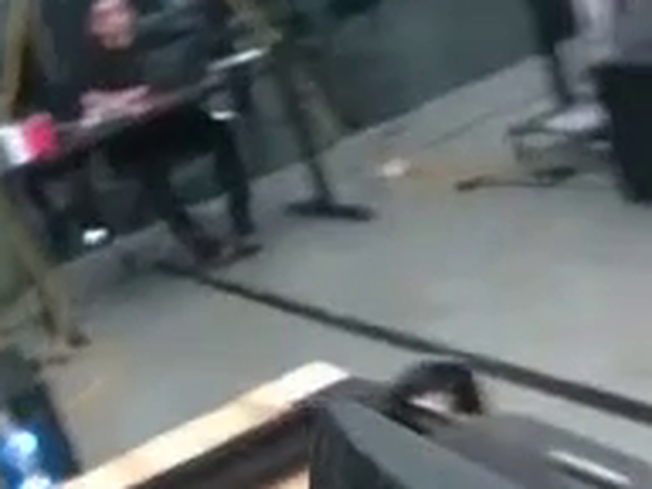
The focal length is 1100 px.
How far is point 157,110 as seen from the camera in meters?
4.309

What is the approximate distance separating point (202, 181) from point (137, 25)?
2.249 ft

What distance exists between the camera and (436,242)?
3.945 m

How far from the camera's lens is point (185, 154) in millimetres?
4514

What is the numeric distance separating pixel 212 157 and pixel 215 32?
1.685ft

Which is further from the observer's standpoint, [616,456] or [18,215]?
[18,215]

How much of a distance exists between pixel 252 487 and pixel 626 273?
8.234 feet

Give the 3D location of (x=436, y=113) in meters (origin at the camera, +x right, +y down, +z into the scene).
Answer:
(0.446, -0.567, 5.056)

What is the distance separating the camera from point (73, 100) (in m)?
4.285

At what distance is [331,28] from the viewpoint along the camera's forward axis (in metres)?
4.895

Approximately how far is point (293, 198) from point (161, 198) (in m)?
0.616

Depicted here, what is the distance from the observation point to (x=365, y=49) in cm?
490.1

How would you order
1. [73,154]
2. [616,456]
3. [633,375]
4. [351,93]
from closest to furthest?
[616,456] < [633,375] < [73,154] < [351,93]

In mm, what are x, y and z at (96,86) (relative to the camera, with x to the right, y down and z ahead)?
(-908, -631, 4320)

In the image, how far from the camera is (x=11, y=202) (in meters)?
4.272

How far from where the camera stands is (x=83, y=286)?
4543 millimetres

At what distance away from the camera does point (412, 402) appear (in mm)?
824

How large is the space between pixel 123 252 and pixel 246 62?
3.015ft

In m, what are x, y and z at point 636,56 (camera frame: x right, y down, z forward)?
(0.868, -0.546, 3.512)

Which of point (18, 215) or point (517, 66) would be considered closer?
point (18, 215)

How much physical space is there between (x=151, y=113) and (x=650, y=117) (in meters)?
1.774

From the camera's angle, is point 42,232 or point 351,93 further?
point 351,93

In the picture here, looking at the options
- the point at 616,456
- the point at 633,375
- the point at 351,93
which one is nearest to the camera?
the point at 616,456
